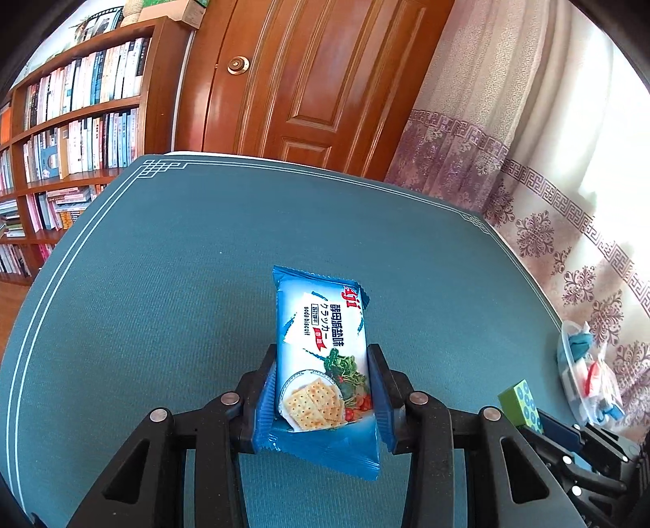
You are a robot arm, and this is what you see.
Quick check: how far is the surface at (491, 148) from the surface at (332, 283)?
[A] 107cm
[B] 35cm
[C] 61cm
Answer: C
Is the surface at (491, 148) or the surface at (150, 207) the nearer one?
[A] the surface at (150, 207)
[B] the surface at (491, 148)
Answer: A
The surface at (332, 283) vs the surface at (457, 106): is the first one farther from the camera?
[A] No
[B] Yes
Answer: A
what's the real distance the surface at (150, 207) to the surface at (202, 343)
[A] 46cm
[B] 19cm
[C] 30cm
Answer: B
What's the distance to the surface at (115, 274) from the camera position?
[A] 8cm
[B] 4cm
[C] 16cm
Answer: C
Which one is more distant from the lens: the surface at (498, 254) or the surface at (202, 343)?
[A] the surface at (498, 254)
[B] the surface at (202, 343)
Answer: A
